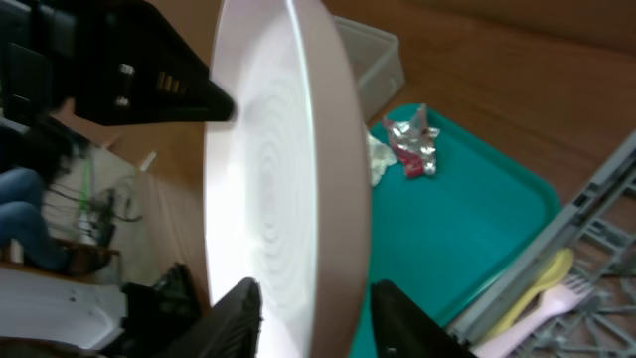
Input: how far away is the spot at (x=169, y=19) from the camera in this shot
Answer in inches. Format: JSON
Output: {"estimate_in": 30.7}
Input: Tell me if the spot at (x=425, y=154) is beyond 45 inches from the camera. Format: JSON
Output: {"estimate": false}
Input: What distance separates the spot at (x=422, y=179) from the camera? Answer in inches. Format: JSON
Output: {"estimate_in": 19.5}
Input: Does the spot at (x=407, y=52) appear closer to the camera than the spot at (x=435, y=154) in this picture? Format: JSON
Output: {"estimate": false}
Input: Distance from the spot at (x=422, y=179) to the spot at (x=435, y=154)? Answer in inches. Format: JSON
Output: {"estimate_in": 1.8}
Input: When you look at this photo, can you tell me which of the two, the spot at (x=575, y=184) or the spot at (x=127, y=142), is positioned farther away from the camera that took it? Format: JSON
Output: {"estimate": "spot at (x=127, y=142)"}
Input: Measure the straight-line distance from the spot at (x=169, y=19) to the spot at (x=127, y=142). Answer in inches. Format: JSON
Output: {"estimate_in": 13.5}
